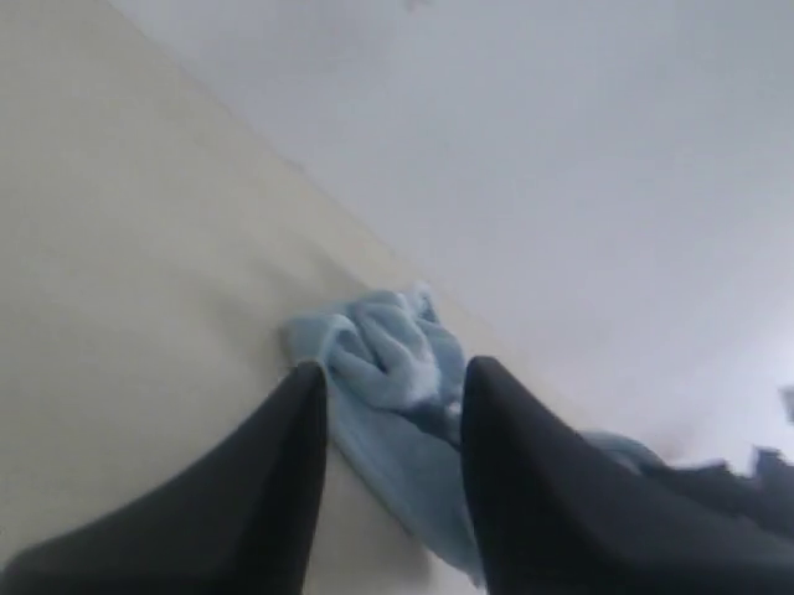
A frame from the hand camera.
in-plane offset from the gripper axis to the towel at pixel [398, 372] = Right 2 millimetres, down 202 millimetres.
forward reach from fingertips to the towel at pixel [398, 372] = 372 millimetres.
